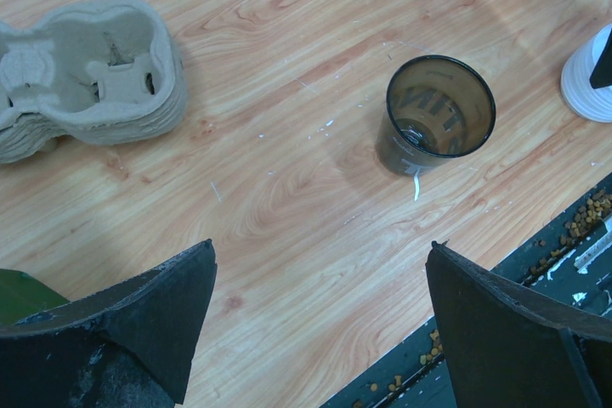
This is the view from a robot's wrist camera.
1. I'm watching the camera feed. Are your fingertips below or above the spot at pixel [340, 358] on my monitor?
Above
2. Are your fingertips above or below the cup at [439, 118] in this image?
Below
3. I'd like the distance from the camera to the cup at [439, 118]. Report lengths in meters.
About 0.354 m
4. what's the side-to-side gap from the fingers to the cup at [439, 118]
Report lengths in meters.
0.111 m to the right
